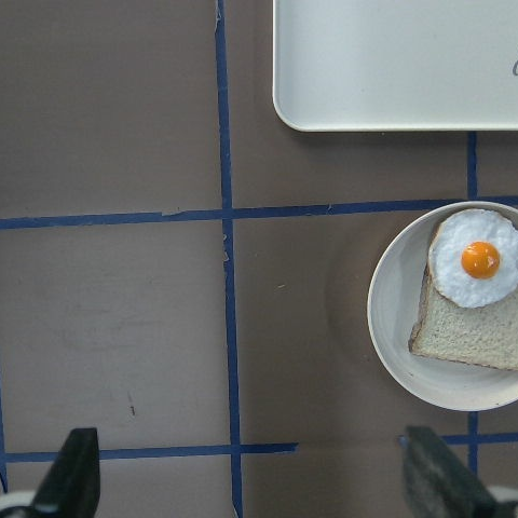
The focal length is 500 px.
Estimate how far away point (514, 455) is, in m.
0.51
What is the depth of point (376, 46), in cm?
47.6
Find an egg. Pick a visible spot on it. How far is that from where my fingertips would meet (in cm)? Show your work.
Where the fingertips would meet: pixel (246, 440), depth ≈ 16.0 cm
Egg: pixel (477, 253), depth ≈ 45.8 cm
Ahead = object depth − fingertip depth = 45.8 − 16.0 = 29.8 cm
Right of the fingertips ≈ 23.4 cm
Down from the fingertips ≈ -6.3 cm
Distance = √(ahead² + right² + down²) = √(29.8² + 23.4² + (-6.3)²) = 38.4 cm
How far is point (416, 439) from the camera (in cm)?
13.8
